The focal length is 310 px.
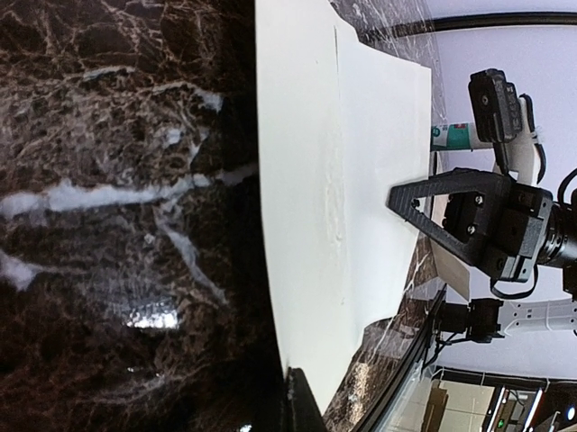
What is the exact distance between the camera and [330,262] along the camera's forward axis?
0.489ft

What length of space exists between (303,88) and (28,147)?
0.106 metres

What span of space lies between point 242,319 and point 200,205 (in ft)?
0.142

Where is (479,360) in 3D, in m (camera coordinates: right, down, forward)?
(0.554, 0.400, 0.677)

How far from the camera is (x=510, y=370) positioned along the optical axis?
0.620 metres

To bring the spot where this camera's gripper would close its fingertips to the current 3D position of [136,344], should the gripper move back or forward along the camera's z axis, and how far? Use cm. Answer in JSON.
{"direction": "back", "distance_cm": 2.2}

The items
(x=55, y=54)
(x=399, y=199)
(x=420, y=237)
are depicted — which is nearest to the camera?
(x=55, y=54)

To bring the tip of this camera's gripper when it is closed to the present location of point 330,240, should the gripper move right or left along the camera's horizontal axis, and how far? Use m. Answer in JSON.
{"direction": "right", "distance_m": 0.022}

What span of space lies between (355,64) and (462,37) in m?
0.819

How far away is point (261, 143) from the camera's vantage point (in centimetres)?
10.4

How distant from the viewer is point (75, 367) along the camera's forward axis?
56 millimetres

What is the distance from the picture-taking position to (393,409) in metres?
0.317

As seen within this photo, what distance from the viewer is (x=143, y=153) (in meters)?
0.072

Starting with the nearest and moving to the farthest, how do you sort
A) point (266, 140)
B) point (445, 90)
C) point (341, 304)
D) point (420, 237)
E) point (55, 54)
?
point (55, 54)
point (266, 140)
point (341, 304)
point (420, 237)
point (445, 90)

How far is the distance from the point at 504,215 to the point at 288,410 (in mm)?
188

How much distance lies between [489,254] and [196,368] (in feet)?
0.627

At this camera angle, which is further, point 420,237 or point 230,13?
point 420,237

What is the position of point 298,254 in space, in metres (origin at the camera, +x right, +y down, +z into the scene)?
(0.007, 0.015, 0.124)

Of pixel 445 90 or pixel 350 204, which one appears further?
pixel 445 90

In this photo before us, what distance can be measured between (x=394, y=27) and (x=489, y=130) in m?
0.169

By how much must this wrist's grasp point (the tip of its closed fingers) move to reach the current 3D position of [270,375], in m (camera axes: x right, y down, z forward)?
(-0.007, 0.012, 0.025)

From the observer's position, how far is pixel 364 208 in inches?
7.19

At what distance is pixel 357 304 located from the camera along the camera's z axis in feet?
0.600

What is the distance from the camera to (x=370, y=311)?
0.202 meters

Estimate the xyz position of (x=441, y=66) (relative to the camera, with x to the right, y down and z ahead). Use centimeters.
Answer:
(43.5, -41.0, 69.2)

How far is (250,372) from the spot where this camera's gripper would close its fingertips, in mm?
21

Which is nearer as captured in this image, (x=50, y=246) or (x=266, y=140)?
(x=50, y=246)
